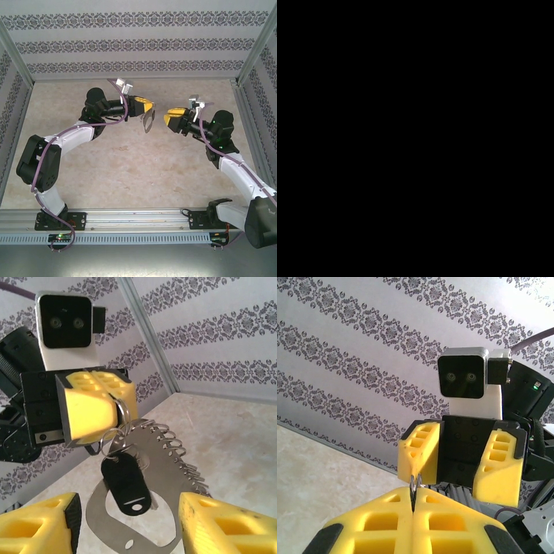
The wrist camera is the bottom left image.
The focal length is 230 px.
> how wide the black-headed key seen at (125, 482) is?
Around 26 mm.
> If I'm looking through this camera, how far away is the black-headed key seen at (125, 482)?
Around 152 mm.
